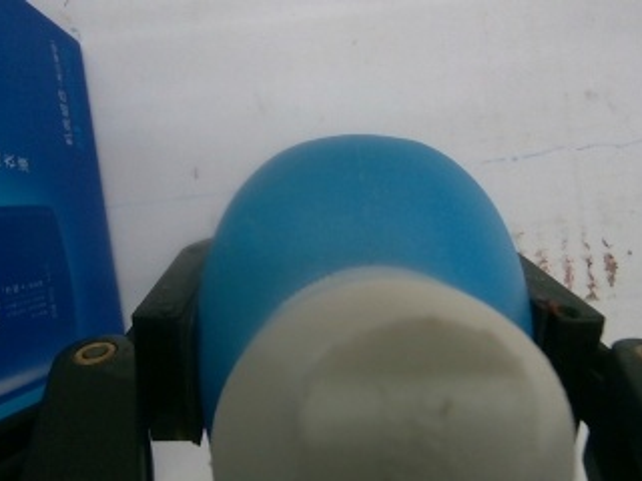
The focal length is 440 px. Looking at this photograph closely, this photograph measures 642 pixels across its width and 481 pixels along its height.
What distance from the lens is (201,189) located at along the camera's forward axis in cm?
23.6

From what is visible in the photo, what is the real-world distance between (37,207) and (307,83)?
14.4 centimetres

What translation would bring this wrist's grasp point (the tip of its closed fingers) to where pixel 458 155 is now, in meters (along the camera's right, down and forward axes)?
(0.068, -0.053, 0.122)

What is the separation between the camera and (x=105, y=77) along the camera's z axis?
0.760 feet

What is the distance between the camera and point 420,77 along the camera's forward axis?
233 mm

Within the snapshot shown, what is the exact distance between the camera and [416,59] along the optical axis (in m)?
0.233

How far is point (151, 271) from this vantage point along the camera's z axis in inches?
9.36

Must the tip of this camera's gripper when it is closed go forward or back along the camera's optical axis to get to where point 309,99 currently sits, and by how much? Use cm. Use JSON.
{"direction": "forward", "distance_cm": 12.0}

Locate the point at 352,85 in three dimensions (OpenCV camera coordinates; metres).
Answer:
(0.016, -0.083, 0.233)

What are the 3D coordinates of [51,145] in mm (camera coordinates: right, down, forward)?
(-123, -44, 193)

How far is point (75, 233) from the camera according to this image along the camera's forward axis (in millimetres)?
205

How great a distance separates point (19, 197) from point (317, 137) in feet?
0.465

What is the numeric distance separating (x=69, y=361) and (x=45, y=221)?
0.145 m

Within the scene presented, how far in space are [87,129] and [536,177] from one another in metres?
0.241

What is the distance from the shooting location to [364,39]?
0.761ft

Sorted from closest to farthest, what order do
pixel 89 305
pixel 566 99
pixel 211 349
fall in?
1. pixel 211 349
2. pixel 89 305
3. pixel 566 99

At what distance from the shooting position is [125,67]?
0.232 meters

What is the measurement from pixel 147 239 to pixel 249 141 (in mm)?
78

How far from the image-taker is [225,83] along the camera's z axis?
0.764 ft

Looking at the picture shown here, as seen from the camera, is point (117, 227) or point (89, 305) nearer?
point (89, 305)

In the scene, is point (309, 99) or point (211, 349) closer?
point (211, 349)

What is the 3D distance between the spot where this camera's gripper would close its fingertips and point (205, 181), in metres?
0.145

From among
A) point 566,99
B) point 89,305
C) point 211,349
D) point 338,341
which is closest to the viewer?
point 338,341

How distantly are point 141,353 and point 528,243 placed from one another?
8.60 inches

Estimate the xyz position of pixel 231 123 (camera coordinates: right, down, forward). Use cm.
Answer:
(-4.9, -6.4, 23.4)

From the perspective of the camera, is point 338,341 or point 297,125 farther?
point 297,125

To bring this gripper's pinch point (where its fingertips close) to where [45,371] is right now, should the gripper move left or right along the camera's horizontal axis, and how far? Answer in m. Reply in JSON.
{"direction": "left", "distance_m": 0.117}
